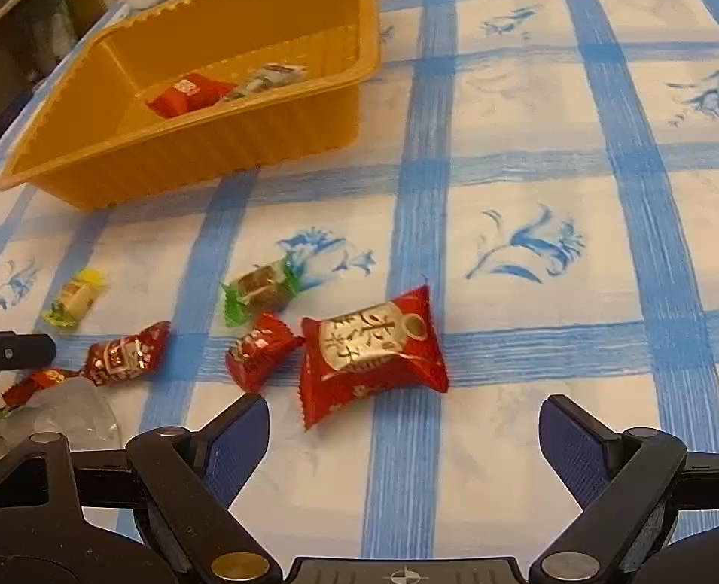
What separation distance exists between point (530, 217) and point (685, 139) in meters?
0.109

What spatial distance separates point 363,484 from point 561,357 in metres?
0.097

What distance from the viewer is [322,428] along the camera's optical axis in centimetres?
23.8

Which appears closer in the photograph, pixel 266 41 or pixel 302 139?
pixel 302 139

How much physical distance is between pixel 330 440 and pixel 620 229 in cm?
16.8

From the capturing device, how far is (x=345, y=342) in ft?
0.736

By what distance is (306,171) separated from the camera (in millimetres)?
336

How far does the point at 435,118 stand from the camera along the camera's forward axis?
0.334 metres

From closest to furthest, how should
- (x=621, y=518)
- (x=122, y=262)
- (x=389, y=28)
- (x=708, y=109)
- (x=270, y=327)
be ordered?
(x=621, y=518) → (x=270, y=327) → (x=708, y=109) → (x=122, y=262) → (x=389, y=28)

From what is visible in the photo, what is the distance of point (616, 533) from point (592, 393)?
0.164m

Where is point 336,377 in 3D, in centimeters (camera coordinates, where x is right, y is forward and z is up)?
(-0.9, 22.0, -3.4)

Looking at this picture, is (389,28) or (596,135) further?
(389,28)

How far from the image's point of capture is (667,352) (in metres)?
0.211

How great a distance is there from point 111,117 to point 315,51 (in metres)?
0.188

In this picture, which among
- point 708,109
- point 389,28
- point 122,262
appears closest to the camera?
point 708,109

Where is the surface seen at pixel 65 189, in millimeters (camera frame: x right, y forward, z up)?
(-207, 352, 69)

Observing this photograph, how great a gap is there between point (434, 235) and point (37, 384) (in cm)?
22.9

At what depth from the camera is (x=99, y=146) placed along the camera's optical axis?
308mm

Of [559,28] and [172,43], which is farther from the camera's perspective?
[172,43]

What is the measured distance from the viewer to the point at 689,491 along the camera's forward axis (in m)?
0.076

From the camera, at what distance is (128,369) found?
10.80 inches

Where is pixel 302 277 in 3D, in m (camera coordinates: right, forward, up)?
(-0.029, 0.289, 0.007)

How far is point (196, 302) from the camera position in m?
0.300
